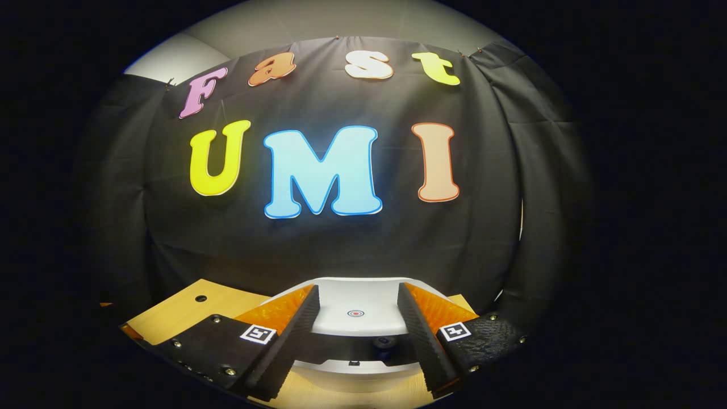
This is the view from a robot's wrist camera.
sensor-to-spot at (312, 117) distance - 470 mm
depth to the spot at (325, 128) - 475 mm
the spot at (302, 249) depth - 505 mm
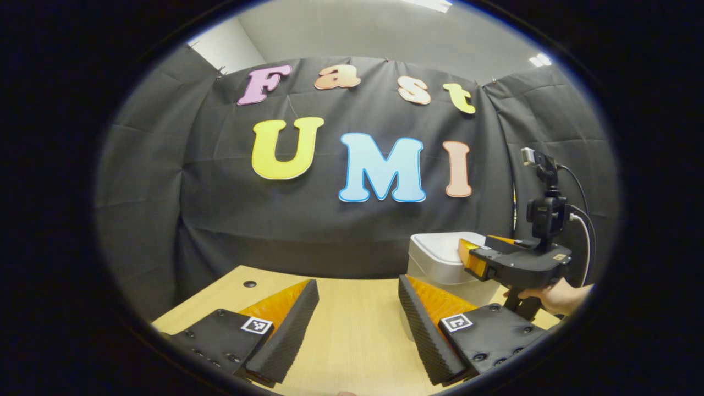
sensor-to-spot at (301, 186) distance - 734 mm
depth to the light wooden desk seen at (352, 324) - 418 mm
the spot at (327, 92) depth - 733 mm
